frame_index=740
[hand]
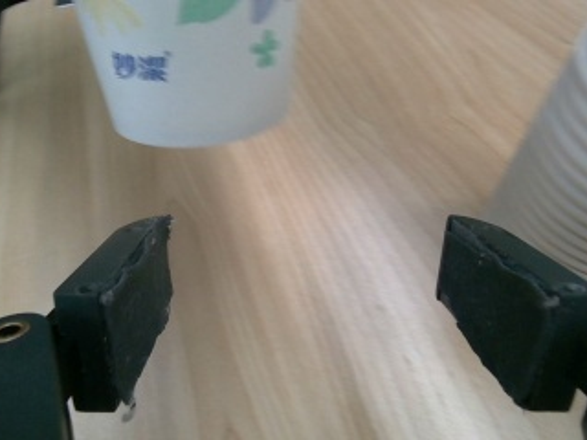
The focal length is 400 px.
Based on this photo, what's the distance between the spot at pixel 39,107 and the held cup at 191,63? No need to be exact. 264 mm.
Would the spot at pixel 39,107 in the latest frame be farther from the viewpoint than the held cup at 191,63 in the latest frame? Yes.
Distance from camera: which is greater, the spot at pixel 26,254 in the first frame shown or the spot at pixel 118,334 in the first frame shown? The spot at pixel 26,254 in the first frame shown.
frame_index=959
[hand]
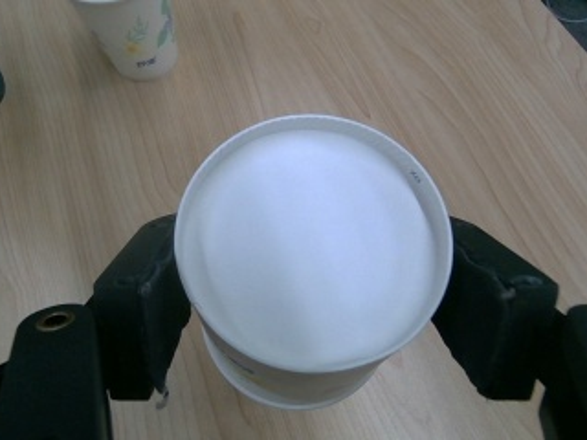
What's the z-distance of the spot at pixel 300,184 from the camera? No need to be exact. 87 mm.
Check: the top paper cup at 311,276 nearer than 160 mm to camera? Yes.
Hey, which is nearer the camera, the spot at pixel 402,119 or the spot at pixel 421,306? The spot at pixel 421,306.
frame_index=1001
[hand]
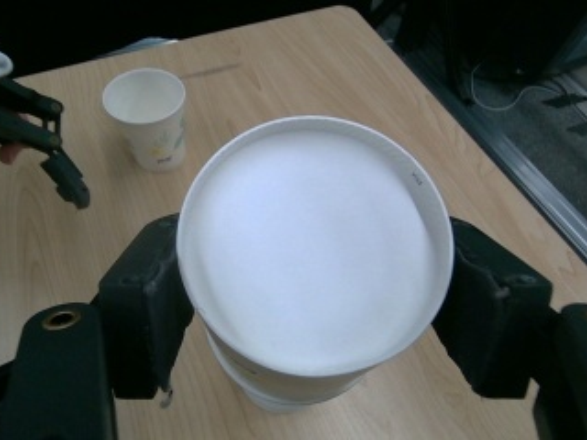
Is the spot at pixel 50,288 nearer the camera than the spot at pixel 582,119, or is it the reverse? The spot at pixel 50,288.
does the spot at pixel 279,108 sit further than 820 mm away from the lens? No.
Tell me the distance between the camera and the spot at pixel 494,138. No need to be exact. 1343 mm.
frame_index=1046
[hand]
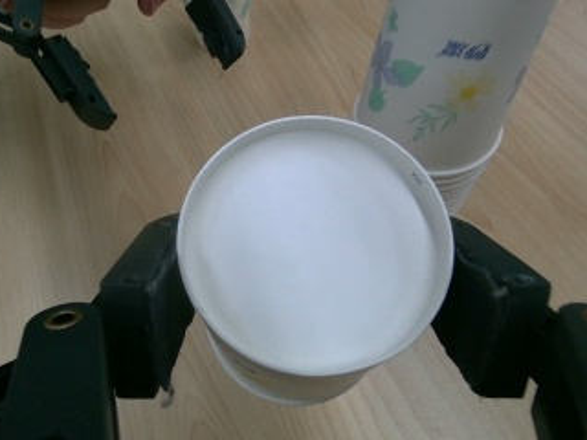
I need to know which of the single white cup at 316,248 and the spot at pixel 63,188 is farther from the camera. The spot at pixel 63,188.
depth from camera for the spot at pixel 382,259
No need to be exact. 82 mm.
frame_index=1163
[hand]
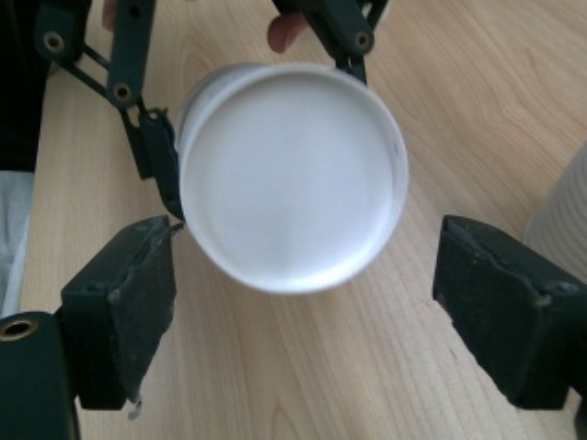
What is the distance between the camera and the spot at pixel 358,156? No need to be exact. 116 mm.
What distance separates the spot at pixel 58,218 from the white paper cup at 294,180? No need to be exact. 200 mm.
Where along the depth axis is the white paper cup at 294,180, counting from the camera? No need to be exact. 115 mm.
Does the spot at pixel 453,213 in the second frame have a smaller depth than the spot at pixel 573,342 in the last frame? No.
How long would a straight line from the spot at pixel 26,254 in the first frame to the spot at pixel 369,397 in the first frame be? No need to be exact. 198 mm.
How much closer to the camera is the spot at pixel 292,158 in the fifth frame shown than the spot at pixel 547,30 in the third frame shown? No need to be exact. 1229 mm.
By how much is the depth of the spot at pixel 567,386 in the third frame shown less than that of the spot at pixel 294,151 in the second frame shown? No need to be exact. 26 mm.
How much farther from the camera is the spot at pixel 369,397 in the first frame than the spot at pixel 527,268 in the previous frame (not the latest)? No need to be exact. 91 mm.
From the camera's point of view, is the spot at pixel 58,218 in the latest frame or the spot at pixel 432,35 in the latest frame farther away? The spot at pixel 432,35 in the latest frame.
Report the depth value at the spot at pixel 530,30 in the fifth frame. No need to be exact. 291 mm.
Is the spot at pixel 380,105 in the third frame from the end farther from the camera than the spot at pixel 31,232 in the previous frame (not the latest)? Yes.
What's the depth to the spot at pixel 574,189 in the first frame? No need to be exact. 126 mm.
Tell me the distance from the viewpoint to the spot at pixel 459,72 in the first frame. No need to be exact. 270 mm.
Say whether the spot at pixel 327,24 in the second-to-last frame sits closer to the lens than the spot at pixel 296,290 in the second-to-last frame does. No.
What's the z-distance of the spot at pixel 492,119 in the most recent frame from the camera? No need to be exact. 250 mm.
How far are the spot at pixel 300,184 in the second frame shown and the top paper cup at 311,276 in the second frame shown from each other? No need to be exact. 20 mm.
